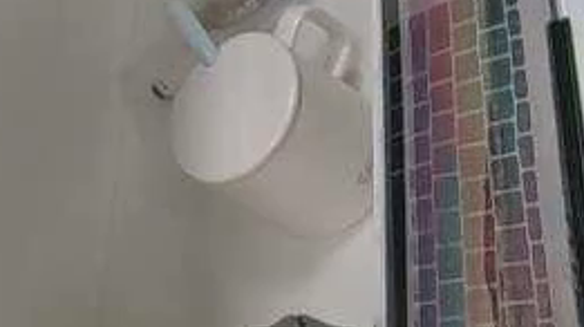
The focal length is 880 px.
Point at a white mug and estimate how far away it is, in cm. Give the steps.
Position in the image: (269, 117)
Edge pixels: (271, 34), (271, 220)
Apparent span = 220 - 34 = 186 px
Physical span: about 9.5 cm
Depth = focal length * physical span / apparent span = 880 * 9.5 / 186 = 44.9 cm
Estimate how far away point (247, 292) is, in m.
0.509
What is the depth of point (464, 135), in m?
0.285
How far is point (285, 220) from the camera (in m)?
0.463
